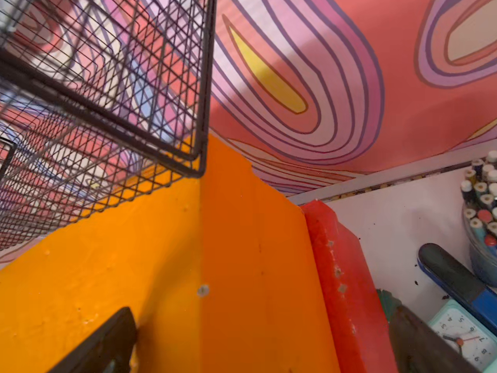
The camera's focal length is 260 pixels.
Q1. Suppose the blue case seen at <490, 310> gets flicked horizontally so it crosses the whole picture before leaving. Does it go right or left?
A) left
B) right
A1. A)

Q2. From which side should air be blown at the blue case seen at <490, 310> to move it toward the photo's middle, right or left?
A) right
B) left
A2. A)

